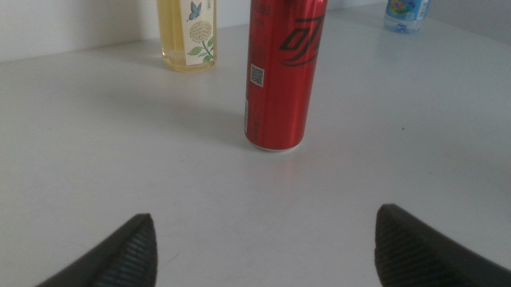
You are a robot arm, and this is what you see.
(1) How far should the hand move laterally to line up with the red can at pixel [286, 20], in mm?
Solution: right by 18 millimeters
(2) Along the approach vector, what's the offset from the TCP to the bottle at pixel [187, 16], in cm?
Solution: 33.3 centimeters
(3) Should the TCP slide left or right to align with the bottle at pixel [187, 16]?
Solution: left
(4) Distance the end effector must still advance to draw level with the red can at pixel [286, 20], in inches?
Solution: 6.5 inches
